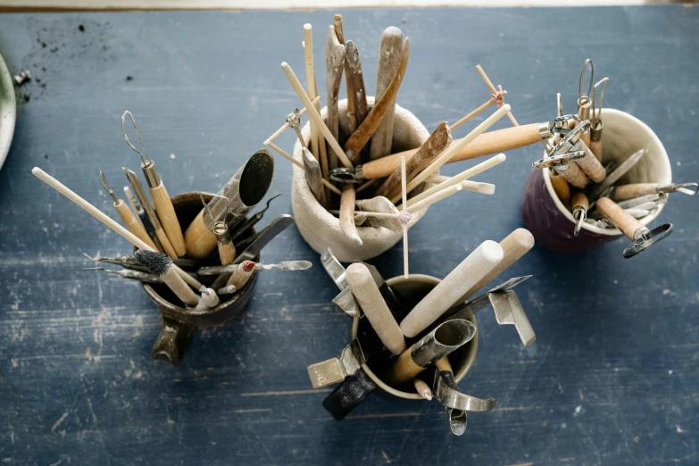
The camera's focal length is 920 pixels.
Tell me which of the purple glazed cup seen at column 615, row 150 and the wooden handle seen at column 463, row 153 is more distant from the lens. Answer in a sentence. Of the purple glazed cup seen at column 615, row 150 and the wooden handle seen at column 463, row 153, the one sitting further away is the purple glazed cup.
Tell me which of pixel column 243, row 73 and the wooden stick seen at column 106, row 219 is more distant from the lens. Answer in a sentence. Of pixel column 243, row 73 and the wooden stick seen at column 106, row 219, the one sitting further away is pixel column 243, row 73.
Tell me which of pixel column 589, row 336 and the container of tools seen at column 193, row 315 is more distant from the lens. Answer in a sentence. Of pixel column 589, row 336 and the container of tools seen at column 193, row 315, the one sitting further away is pixel column 589, row 336.
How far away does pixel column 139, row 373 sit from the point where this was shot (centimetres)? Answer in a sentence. The distance from the camera to pixel column 139, row 373 is 68.5 cm.
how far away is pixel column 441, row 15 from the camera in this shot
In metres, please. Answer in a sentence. The camera sees pixel column 441, row 15 at a depth of 0.761 m.
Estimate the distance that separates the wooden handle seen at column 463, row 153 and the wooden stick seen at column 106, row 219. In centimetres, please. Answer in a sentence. The vector from the wooden handle seen at column 463, row 153 to the wooden stick seen at column 106, row 219 has a length of 21.9 cm.
